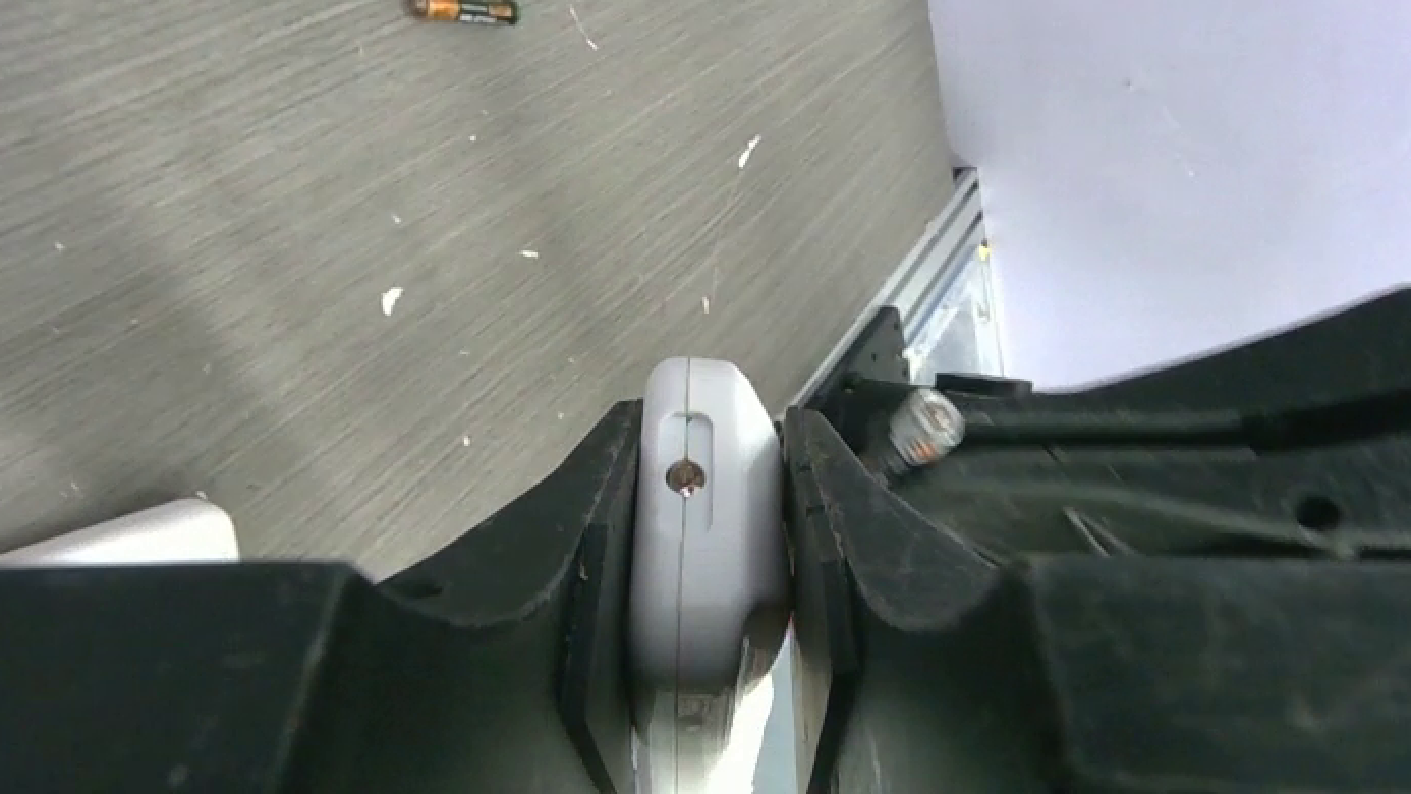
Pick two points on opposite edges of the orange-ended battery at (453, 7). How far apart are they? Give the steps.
Physical size: about 4.0 cm
Edge pixels: (405, 3), (517, 13)
Size in the image = sqrt((517 - 405)^2 + (13 - 3)^2) = 112 px
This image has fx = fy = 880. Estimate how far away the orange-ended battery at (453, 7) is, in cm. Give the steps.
Distance = focal length * physical size / size in the image = 880 * 4.0 / 112 = 31.4 cm
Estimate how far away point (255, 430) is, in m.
0.265
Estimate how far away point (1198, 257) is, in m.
0.707
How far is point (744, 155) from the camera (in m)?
0.477
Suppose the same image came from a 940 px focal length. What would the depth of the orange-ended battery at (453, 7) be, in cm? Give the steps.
Distance = focal length * physical size / size in the image = 940 * 4.0 / 112 = 33.6 cm
